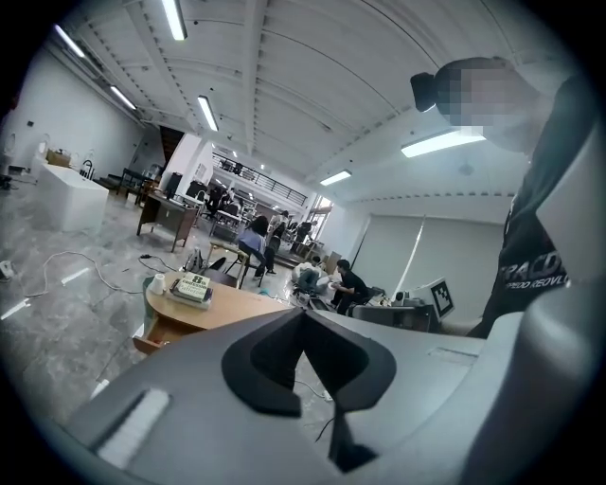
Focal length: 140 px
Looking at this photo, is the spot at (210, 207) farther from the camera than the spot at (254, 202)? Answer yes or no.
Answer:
no
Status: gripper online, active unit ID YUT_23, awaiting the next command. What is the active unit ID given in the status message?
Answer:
The active unit ID is YUT_23.
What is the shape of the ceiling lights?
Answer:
The ceiling lights are long, narrow and straight.
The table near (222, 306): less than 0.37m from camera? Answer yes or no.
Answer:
no
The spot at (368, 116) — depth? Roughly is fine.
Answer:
1.5m
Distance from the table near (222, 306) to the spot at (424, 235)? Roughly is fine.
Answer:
3.7m
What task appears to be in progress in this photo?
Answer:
Operating or testing a gripper
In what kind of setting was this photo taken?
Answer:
A large indoor workshop or office
